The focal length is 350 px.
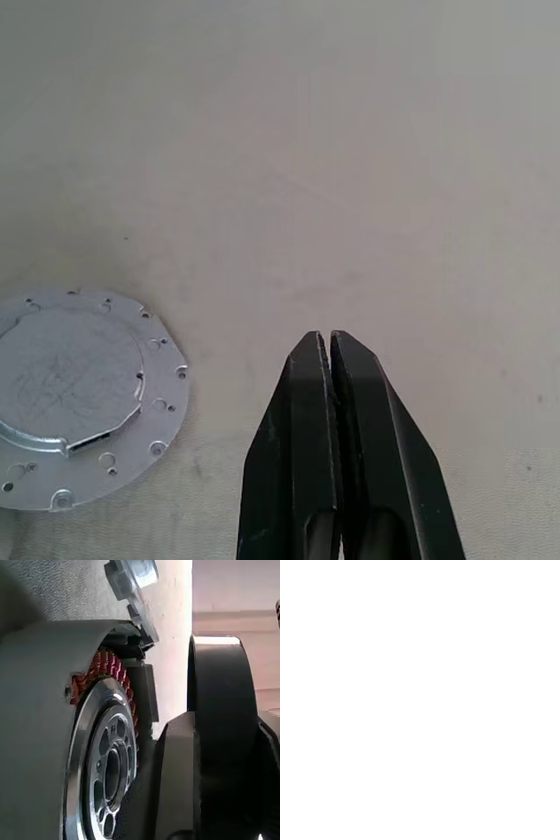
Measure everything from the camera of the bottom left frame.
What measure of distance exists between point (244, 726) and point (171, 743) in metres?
0.017

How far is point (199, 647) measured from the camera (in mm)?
102

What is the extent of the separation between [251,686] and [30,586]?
0.299ft

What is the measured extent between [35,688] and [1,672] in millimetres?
12

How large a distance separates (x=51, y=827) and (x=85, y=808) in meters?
0.024

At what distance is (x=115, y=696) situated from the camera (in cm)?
13.9

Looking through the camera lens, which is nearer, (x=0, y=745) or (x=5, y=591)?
(x=0, y=745)

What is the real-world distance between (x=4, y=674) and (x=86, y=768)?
0.036 metres

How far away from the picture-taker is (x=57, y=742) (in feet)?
0.293

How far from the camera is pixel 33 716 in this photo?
9.3 centimetres

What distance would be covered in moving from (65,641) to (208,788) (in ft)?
0.196

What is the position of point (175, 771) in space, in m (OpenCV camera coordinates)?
(0.007, 0.014, 0.068)

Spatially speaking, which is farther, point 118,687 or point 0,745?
point 118,687

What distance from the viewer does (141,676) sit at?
0.596 ft

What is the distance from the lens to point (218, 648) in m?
0.098

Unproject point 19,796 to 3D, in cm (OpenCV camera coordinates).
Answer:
(-2.8, 2.3, 8.8)

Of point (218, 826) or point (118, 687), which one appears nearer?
point (218, 826)

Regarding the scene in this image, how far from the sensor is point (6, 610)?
0.120 meters

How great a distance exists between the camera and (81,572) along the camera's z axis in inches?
6.72

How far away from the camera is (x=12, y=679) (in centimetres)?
9.8

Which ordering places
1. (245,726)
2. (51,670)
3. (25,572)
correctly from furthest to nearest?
(25,572) → (51,670) → (245,726)

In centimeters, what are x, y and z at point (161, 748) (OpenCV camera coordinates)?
(0.5, 1.1, 7.7)

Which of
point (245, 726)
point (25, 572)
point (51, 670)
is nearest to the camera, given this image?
point (245, 726)
